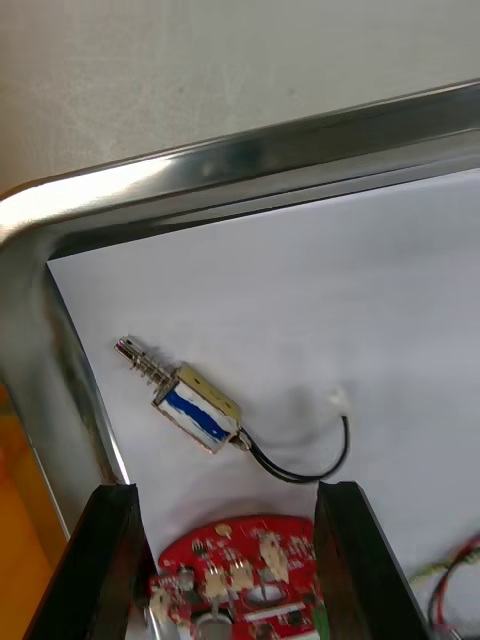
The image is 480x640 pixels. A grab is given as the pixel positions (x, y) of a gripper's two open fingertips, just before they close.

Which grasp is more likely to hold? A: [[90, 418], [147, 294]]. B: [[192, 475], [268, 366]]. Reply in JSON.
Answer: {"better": "B", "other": "slips"}

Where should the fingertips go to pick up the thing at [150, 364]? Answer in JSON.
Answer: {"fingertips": [[144, 418], [208, 347]]}

